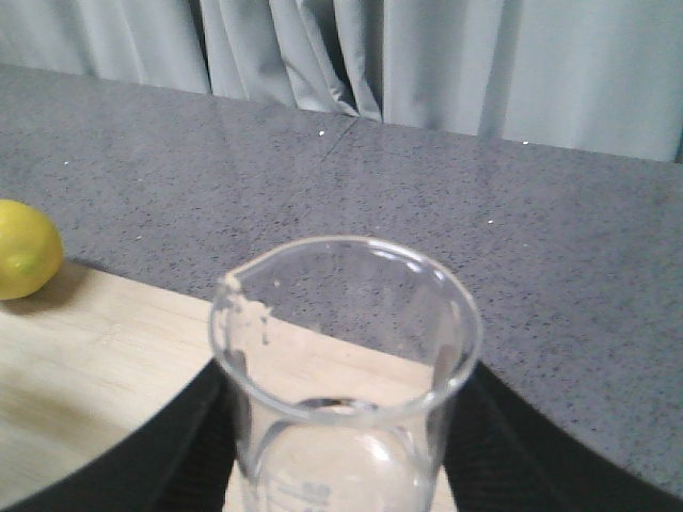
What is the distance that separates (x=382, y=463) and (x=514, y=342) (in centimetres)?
24.7

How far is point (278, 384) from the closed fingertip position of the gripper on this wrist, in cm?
3.0

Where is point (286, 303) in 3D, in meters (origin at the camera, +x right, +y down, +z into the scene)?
(-0.014, 0.013, 0.120)

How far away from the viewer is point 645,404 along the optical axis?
0.298 m

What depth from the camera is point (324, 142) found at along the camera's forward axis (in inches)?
22.00

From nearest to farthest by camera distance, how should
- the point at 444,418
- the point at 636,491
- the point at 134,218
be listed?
the point at 636,491, the point at 444,418, the point at 134,218

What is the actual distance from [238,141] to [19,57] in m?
0.434

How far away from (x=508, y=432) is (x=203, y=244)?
37.8cm

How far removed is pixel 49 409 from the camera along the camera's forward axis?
0.948 ft

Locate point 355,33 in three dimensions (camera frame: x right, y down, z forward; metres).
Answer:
(0.010, -0.213, 0.528)

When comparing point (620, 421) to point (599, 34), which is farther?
point (599, 34)

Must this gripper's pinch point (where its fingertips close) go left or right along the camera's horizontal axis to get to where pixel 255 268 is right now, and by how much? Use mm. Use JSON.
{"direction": "left", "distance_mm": 20}

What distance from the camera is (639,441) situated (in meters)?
0.280

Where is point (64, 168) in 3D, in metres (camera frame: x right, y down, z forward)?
(-0.285, -0.078, 0.534)

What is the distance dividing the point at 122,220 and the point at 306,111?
0.259 metres

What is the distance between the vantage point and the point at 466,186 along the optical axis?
0.484 metres

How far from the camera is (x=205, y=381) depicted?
0.320ft

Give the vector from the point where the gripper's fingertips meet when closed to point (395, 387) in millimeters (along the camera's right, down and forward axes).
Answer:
(12, 5, 17)

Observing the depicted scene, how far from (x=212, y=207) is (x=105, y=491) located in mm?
420

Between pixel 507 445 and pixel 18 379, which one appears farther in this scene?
pixel 18 379

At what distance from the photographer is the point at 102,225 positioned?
454mm

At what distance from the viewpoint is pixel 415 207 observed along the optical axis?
46.0 centimetres

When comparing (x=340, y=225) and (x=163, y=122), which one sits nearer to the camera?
(x=340, y=225)

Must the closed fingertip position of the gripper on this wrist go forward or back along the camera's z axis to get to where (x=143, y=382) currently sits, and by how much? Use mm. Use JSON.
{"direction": "forward", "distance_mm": 184}

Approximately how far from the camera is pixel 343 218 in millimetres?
451

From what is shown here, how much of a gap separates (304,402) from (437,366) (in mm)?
44

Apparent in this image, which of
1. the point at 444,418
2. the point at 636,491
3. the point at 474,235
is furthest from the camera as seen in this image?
the point at 474,235
